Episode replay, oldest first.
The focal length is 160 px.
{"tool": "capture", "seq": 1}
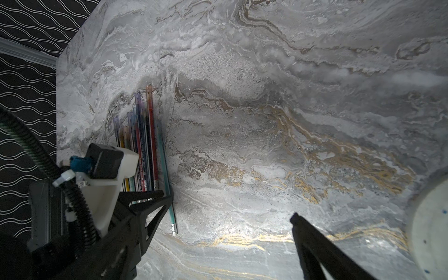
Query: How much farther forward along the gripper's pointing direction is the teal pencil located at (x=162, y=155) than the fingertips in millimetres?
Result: I'd say 186 mm.
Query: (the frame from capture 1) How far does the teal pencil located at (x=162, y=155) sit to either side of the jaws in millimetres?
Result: 104 mm left, roughly.
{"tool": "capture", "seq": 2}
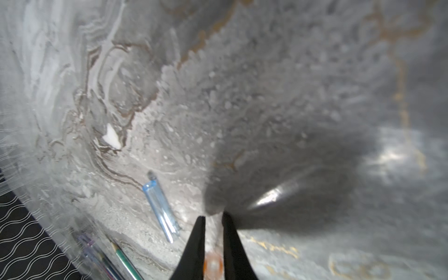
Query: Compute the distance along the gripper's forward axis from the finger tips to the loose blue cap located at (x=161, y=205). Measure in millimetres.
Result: That'd be 21 mm.
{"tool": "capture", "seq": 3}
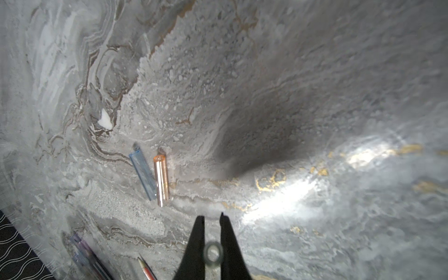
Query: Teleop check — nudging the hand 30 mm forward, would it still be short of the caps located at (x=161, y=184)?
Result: yes
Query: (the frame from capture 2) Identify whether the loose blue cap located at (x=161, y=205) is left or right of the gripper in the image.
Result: Left, as far as I can tell.
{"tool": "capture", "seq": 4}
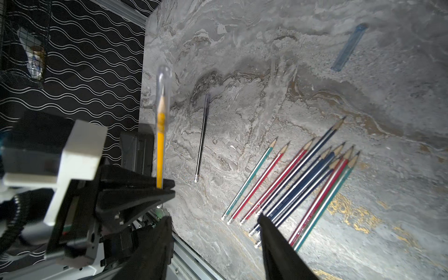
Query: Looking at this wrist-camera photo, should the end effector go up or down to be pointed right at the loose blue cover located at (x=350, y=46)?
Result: Head up to aim at the loose blue cover located at (x=350, y=46).
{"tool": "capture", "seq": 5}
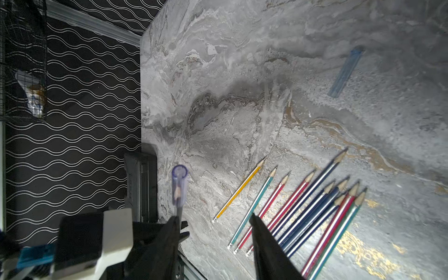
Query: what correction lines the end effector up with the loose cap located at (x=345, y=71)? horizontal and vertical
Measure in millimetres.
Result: 145 mm right and 70 mm up should do it.
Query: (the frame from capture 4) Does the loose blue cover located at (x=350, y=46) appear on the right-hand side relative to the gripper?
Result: yes
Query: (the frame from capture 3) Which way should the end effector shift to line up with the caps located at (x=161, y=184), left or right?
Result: I'm going with left.
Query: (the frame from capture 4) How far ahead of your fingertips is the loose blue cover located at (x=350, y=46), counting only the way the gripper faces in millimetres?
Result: The loose blue cover located at (x=350, y=46) is 158 mm ahead.
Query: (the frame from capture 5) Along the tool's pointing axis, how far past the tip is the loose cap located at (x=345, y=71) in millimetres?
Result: 129 mm.
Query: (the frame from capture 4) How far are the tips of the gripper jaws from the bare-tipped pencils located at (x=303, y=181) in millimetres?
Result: Distance is 172 mm.
